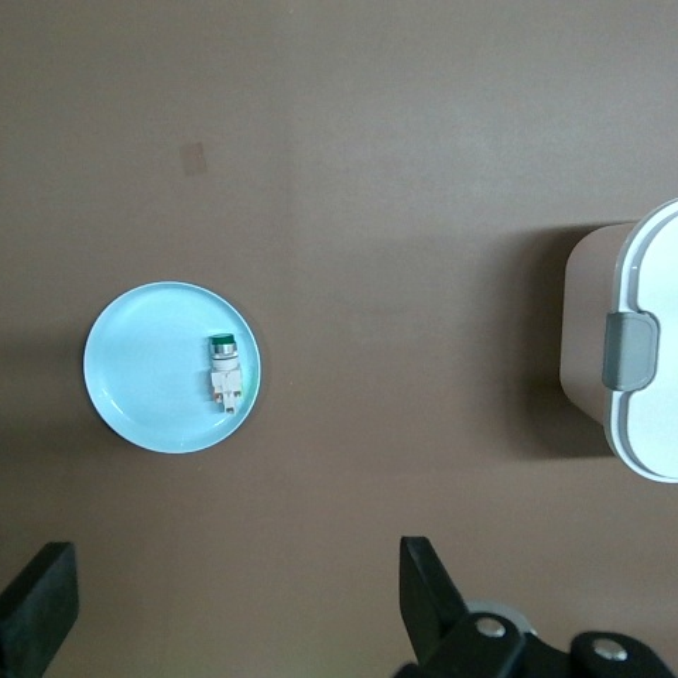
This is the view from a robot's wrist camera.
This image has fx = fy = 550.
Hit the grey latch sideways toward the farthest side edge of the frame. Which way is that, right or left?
left
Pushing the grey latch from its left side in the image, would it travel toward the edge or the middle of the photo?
the edge
